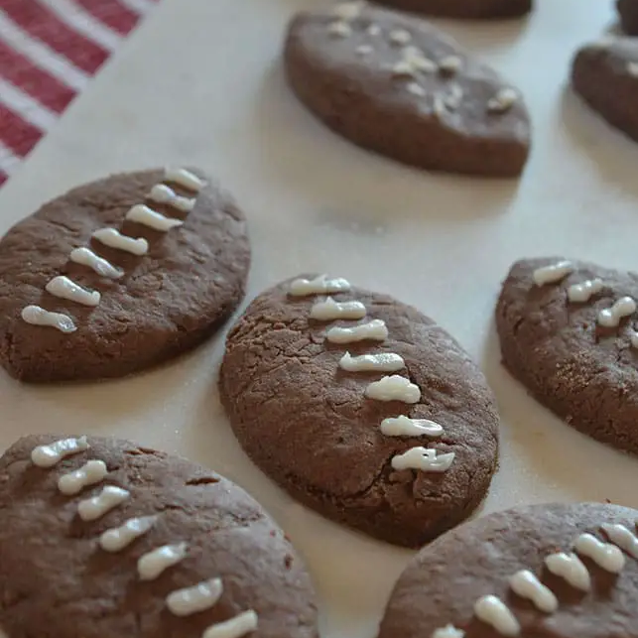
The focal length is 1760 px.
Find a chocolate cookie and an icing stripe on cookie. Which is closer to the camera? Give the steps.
Chocolate cookie: at (541, 625), depth: about 29.6 cm
Icing stripe on cookie: at (371, 363), depth: about 33.2 cm
Depths: 29.6 < 33.2
Closer to the camera: chocolate cookie
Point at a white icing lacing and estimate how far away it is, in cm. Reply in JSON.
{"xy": [559, 570], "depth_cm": 30.3}
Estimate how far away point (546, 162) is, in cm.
40.5
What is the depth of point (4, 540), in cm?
30.3
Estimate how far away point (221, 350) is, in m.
0.350
